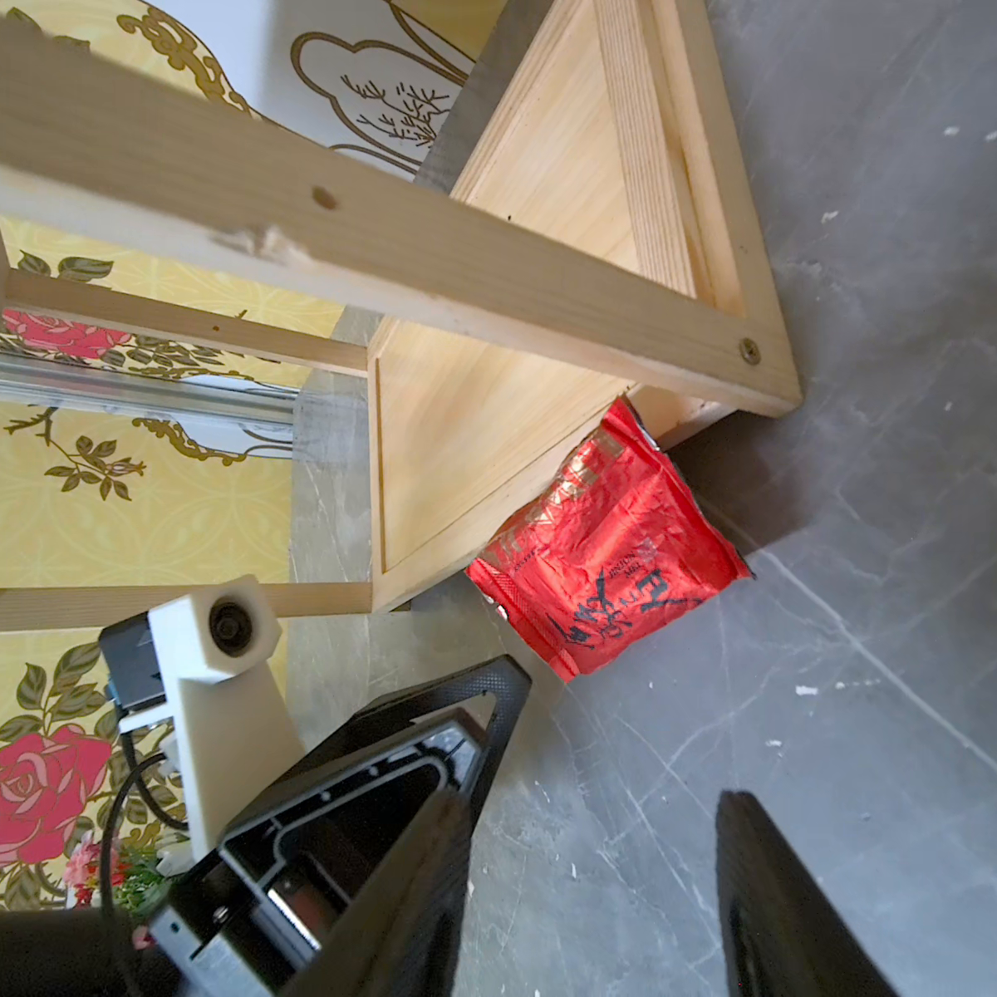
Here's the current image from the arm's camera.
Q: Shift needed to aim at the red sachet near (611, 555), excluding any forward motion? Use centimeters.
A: right 0.8 cm, up 0.2 cm
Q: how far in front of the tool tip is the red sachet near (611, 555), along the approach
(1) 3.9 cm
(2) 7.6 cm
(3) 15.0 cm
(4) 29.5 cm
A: 2
